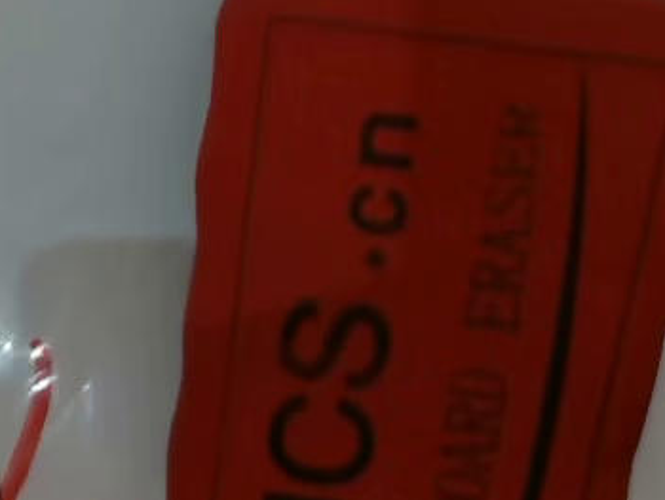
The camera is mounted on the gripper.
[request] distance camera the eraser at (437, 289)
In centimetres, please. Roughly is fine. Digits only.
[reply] 13
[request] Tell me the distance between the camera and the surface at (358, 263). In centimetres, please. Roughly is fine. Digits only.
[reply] 13
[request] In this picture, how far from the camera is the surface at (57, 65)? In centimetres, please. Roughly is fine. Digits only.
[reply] 14
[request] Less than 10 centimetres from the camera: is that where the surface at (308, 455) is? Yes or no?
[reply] no
